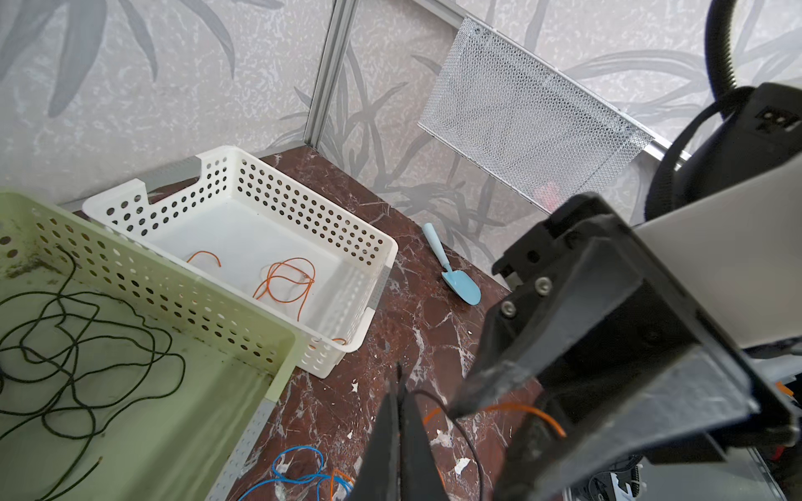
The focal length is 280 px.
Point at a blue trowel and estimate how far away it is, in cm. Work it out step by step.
Position in the image: (455, 277)
Endpoints: (422, 232), (476, 305)
Span in pixels = sqrt((476 - 422)^2 + (305 - 232)^2) = 91 px
Actual span: about 19.3 cm
Distance from the camera = focal length * actual span / span in pixels = 280 * 19.3 / 91 = 59.4 cm
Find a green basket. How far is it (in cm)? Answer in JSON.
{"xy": [174, 283], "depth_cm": 27.1}
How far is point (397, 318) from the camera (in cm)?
45.6
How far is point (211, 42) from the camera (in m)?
0.420
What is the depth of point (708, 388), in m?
0.085
